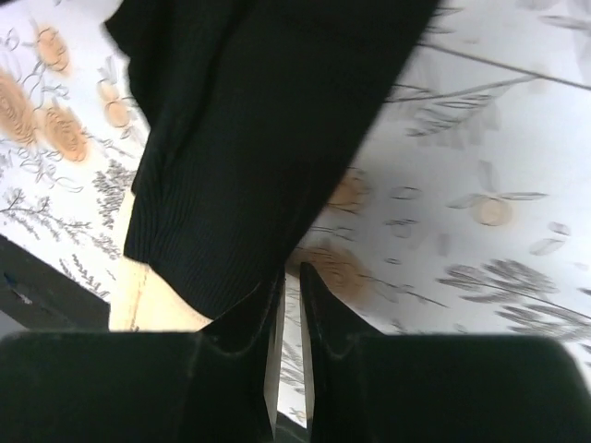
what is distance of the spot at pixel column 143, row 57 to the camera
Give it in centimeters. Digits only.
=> 13.4
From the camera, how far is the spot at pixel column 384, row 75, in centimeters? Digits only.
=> 10.3
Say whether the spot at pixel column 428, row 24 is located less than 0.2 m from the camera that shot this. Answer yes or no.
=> yes
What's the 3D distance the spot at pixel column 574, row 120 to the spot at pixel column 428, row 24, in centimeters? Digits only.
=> 4.4
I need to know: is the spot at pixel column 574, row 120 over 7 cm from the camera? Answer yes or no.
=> yes
